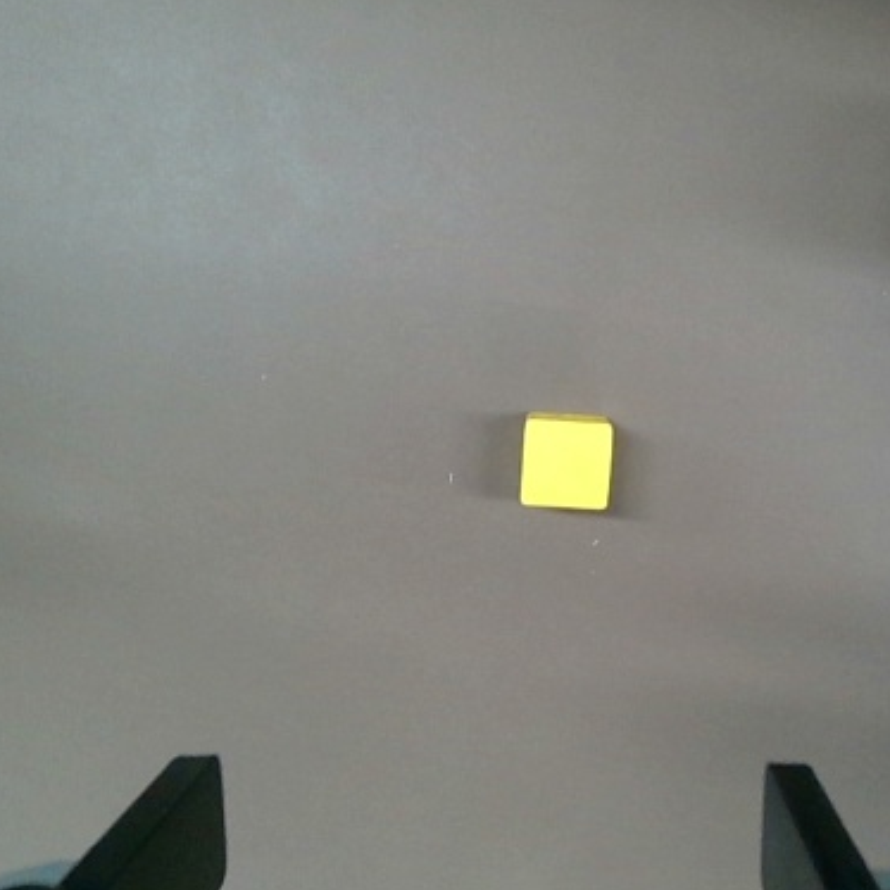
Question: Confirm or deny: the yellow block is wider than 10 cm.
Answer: no

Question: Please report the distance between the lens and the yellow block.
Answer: roughly 52.1 cm

